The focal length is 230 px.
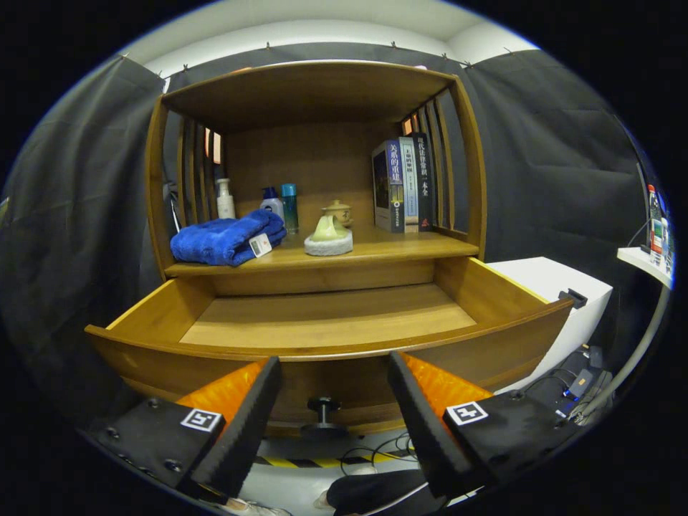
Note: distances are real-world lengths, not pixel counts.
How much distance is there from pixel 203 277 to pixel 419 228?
0.511m

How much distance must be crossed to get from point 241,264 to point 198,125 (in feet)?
1.472

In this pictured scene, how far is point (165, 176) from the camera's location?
3.033 feet

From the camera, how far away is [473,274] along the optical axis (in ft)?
1.168

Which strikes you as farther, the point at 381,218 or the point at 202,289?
the point at 381,218

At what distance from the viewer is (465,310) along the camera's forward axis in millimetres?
386

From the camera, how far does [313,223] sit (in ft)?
2.327

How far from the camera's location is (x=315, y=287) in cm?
49.6

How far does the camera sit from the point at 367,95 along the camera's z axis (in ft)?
1.413

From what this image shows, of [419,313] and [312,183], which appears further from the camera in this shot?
[312,183]

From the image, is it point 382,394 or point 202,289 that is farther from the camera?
point 202,289

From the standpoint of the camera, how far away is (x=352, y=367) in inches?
5.57

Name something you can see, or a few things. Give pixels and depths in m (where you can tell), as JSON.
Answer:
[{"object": "dark sleeve", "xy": [369, 494]}, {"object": "small teapot", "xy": [337, 211]}, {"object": "white bottle", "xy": [224, 199], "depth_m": 0.564}, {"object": "folded blue towel", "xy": [228, 239], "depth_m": 0.320}, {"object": "wooden drawer", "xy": [326, 351]}, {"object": "countertop", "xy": [383, 251], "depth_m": 0.374}]

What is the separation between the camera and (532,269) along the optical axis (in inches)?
24.02

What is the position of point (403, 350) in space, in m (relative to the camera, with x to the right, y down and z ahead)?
(0.040, 0.071, 0.143)

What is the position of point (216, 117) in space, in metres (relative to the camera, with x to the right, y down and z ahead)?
(-0.320, -0.425, 0.433)

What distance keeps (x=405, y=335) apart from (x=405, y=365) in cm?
23.8

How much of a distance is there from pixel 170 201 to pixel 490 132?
185.8cm
